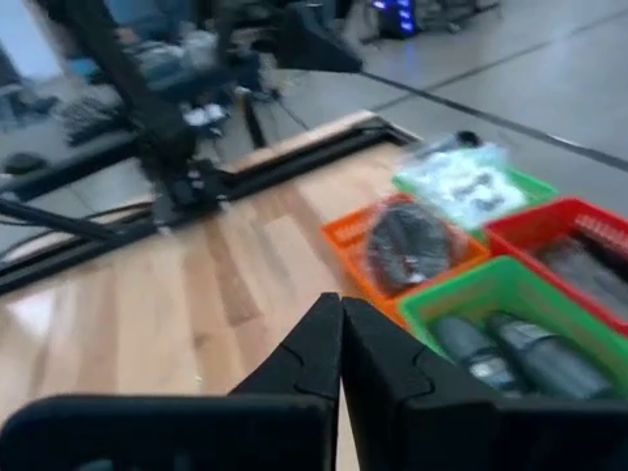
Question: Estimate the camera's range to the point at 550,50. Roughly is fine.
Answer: approximately 3.27 m

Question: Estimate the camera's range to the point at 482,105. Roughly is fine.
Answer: approximately 2.80 m

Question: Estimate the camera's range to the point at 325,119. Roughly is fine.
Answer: approximately 3.25 m

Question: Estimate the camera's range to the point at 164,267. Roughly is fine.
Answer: approximately 0.60 m

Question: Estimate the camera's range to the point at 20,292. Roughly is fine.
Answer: approximately 0.64 m

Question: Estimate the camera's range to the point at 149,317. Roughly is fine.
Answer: approximately 0.52 m

